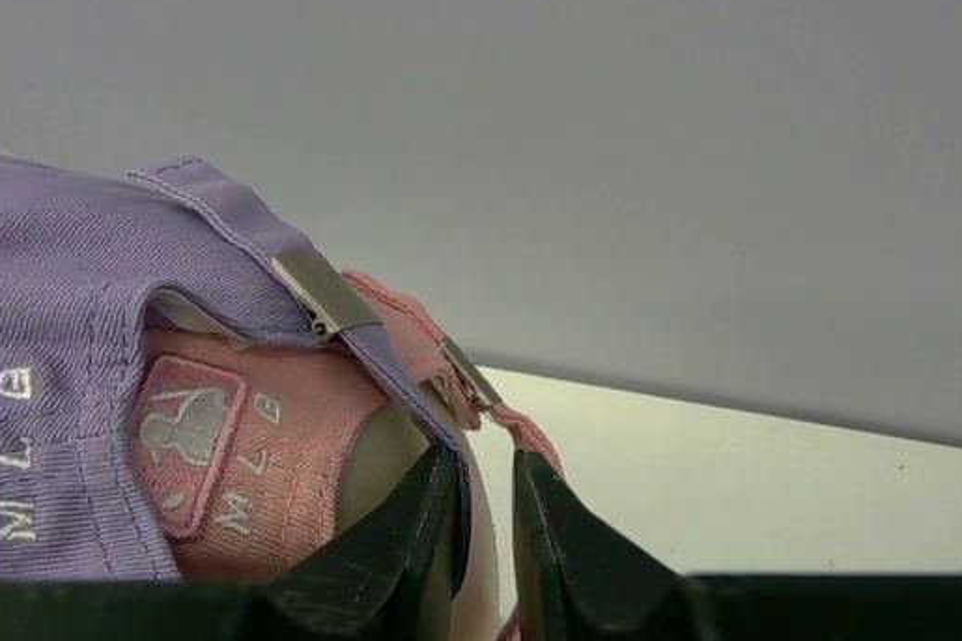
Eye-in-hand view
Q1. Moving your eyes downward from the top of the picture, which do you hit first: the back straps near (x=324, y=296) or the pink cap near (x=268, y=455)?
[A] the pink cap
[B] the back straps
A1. B

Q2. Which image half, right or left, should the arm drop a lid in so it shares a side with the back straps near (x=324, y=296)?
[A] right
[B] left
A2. B

